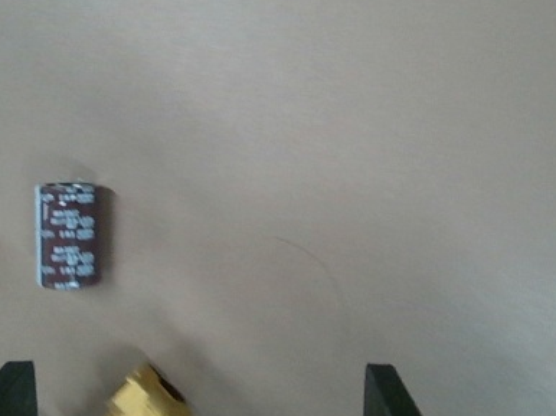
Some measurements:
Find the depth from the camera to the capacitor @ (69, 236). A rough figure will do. 24 cm
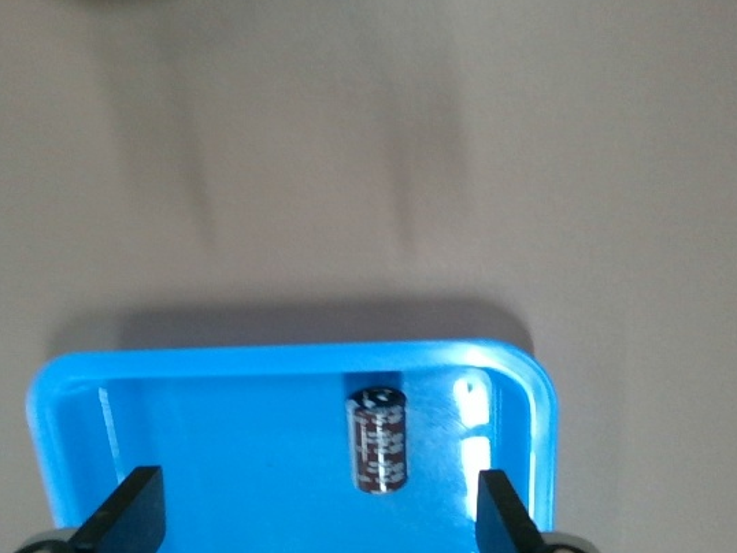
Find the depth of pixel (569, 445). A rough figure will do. 28 cm
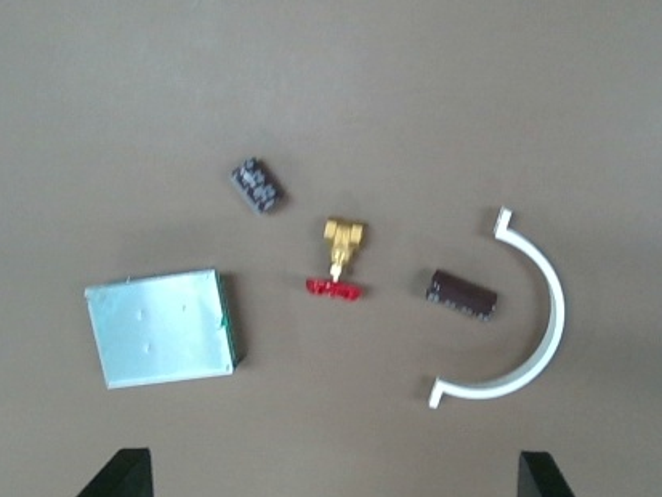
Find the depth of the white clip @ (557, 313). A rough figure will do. 55 cm
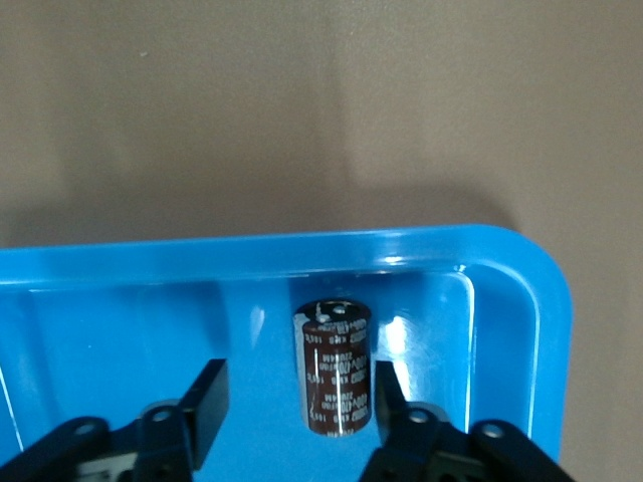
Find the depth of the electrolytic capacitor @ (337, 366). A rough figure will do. 14 cm
